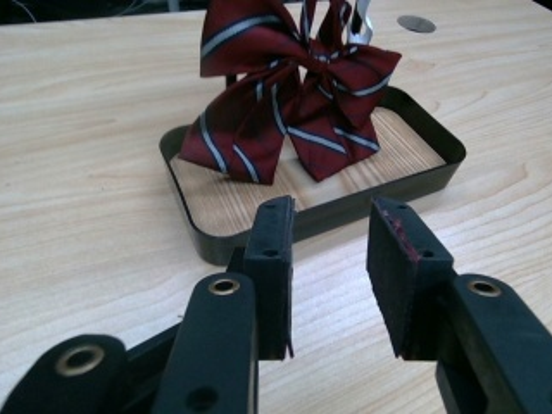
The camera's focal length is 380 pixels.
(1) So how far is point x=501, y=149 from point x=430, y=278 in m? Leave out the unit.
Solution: 0.296
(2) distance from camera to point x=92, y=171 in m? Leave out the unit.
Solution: 0.262
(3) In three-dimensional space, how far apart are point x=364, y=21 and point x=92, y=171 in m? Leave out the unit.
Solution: 0.205
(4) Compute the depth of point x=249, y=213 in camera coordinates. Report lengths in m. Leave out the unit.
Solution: 0.238
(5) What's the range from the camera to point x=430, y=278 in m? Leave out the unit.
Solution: 0.073
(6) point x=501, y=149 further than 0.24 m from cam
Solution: yep
